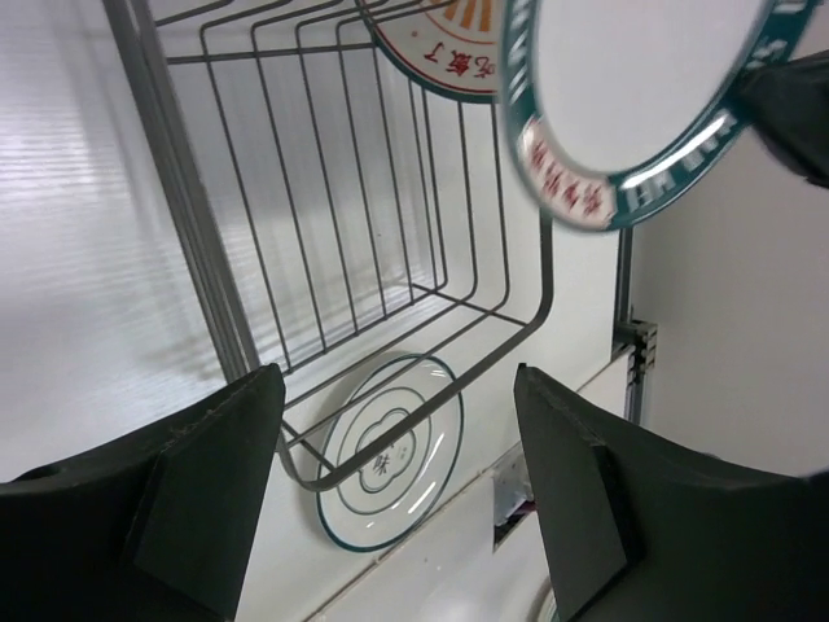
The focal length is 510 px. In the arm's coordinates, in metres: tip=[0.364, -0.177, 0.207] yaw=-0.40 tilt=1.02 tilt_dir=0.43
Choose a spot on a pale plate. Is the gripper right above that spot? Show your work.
Pale plate: pixel (442, 42)
Where the gripper would land: (143, 301)
Offset right in the picture ≈ 0.172 m
Offset up in the picture ≈ 0.155 m
Picture right, in the arm's axes = (cos(yaw), sin(yaw)) = (cos(-0.40), sin(-0.40)) = (0.921, -0.389)
Picture up, in the arm's axes = (-sin(yaw), cos(yaw)) = (0.389, 0.921)
Move = offset right × picture right + offset up × picture up = 0.172 × (0.921, -0.389) + 0.155 × (0.389, 0.921) = (0.219, 0.076) m
New position = tip + move = (0.364, -0.177) + (0.219, 0.076) = (0.583, -0.101) m
Distance to move = √(0.219² + 0.076²) = 0.232 m
Lined up (within 0.02 m)? 0.232 ≥ 0.02, so no
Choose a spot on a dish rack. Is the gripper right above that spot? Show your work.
Dish rack: pixel (317, 175)
Where the gripper would land: (143, 301)
Offset right in the picture ≈ 0.116 m
Offset up in the picture ≈ 0.072 m
Picture right, in the arm's axes = (cos(yaw), sin(yaw)) = (cos(-0.40), sin(-0.40)) = (0.921, -0.389)
Picture up, in the arm's axes = (-sin(yaw), cos(yaw)) = (0.389, 0.921)
Move = offset right × picture right + offset up × picture up = 0.116 × (0.921, -0.389) + 0.072 × (0.389, 0.921) = (0.135, 0.021) m
New position = tip + move = (0.364, -0.177) + (0.135, 0.021) = (0.499, -0.156) m
Distance to move = √(0.135² + 0.021²) = 0.137 m
Lined up (within 0.02 m)? 0.137 ≥ 0.02, so no
